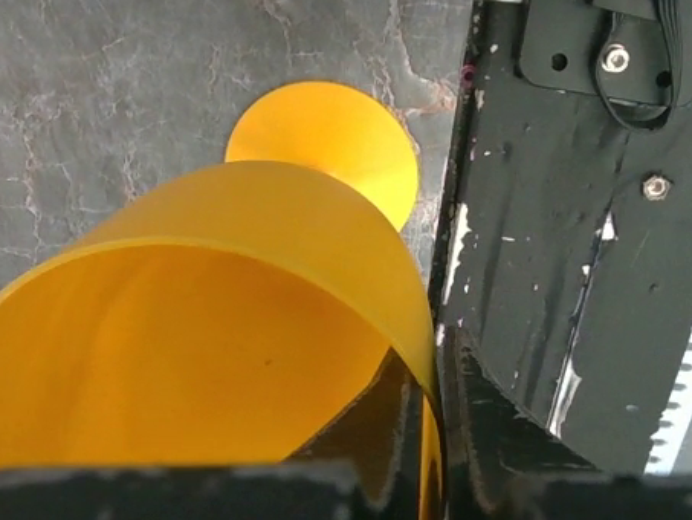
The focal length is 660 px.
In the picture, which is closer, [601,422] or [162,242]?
[162,242]

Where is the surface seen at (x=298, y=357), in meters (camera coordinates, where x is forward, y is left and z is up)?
(0.173, 0.011, -0.025)

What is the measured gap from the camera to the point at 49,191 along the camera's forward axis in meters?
0.280

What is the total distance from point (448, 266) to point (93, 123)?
5.83 inches

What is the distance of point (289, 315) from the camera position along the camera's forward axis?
0.174 meters

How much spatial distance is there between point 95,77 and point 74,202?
5.2 cm

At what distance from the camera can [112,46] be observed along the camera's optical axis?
0.830 ft

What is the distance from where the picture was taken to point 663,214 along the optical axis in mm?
253

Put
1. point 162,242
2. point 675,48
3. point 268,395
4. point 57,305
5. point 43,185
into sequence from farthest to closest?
point 43,185
point 675,48
point 268,395
point 57,305
point 162,242

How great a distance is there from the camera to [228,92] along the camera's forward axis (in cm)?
25.6

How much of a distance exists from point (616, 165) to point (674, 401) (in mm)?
123

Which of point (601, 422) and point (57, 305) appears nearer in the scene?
point (57, 305)

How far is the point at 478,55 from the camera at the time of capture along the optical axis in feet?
0.789

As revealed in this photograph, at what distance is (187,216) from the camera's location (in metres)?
0.114

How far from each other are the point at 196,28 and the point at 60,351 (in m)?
0.145

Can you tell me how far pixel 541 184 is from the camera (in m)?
0.256

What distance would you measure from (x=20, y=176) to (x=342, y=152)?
126 mm

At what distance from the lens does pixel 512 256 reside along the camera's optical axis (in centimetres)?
27.0

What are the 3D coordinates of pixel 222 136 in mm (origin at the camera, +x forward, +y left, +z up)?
(263, 46, 47)

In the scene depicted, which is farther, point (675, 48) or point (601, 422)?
point (601, 422)

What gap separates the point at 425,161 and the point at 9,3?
0.514ft

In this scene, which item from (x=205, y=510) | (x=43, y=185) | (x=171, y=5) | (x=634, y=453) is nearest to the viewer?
(x=205, y=510)

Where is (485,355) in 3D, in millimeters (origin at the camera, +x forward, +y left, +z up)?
(291, -63, -43)
